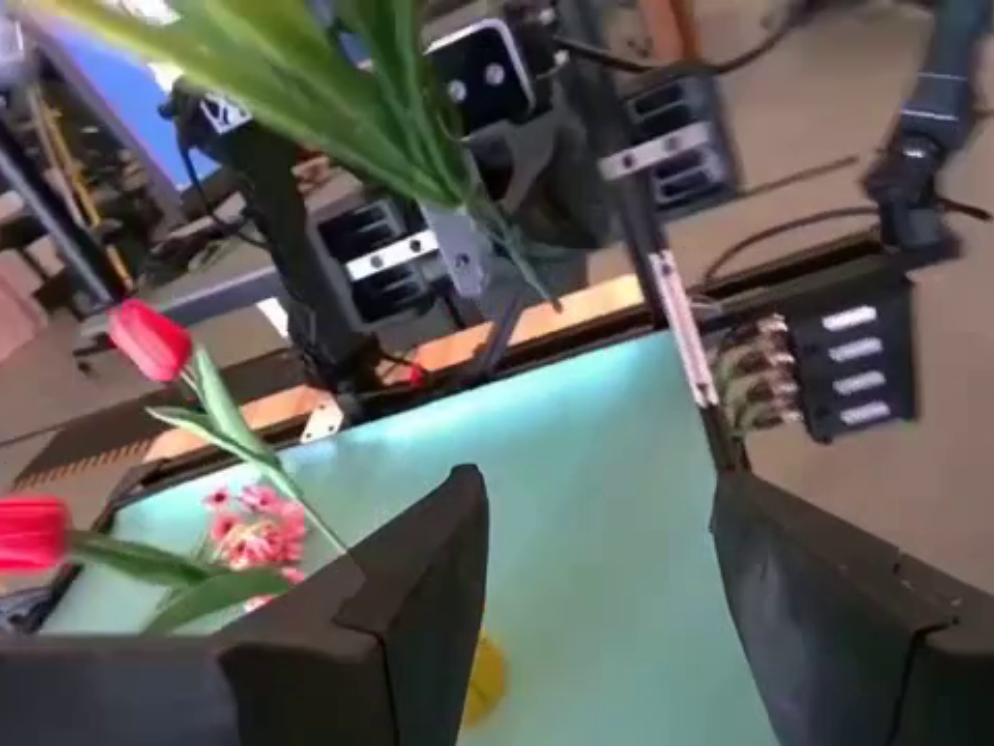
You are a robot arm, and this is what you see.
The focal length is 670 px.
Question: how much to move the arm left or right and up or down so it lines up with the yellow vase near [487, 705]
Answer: Left by 1.9 inches; down by 11.8 inches

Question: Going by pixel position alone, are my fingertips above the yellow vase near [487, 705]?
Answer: Yes

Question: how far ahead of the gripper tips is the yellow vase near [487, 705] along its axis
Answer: Approx. 9.7 inches

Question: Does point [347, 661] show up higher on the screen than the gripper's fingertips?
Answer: No

